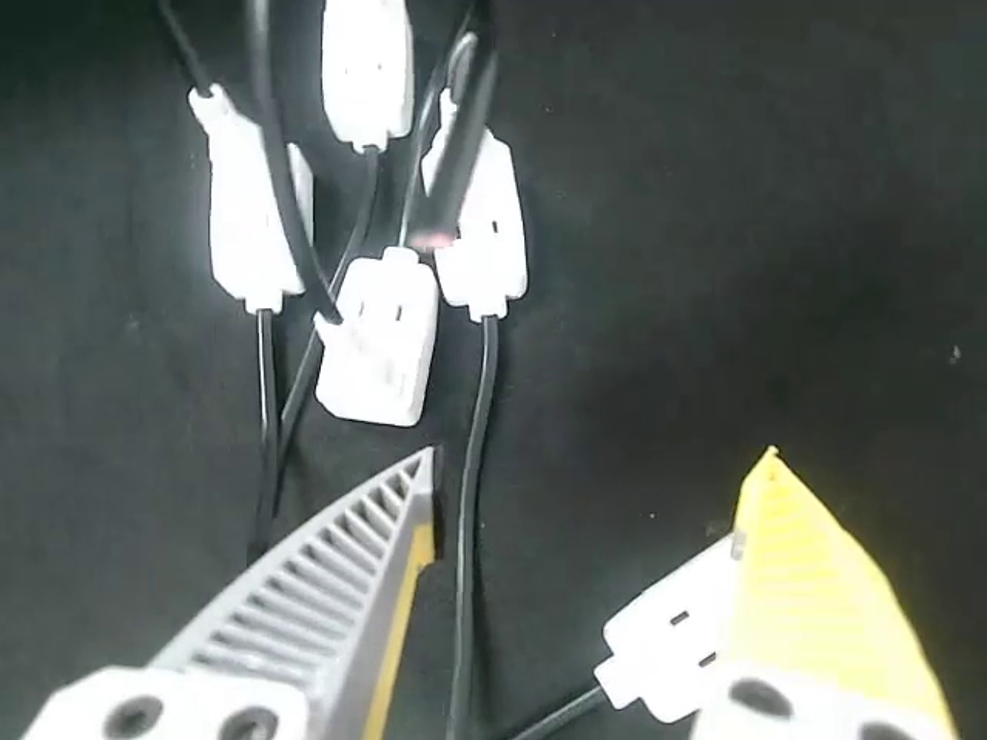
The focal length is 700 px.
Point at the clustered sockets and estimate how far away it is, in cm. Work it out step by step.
Pixel: (378, 330)
Edge pixels: (363, 422), (384, 252)
Size in pixels = √((384 - 363)² + (422 - 252)²) = 171 px
Real size ≈ 5.6 cm
Distance = focal length · real size / size in pixels = 700 · 5.6 / 171 = 22.9 cm
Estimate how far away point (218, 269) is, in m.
0.228
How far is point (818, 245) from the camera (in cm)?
23.1
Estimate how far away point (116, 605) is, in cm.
21.2
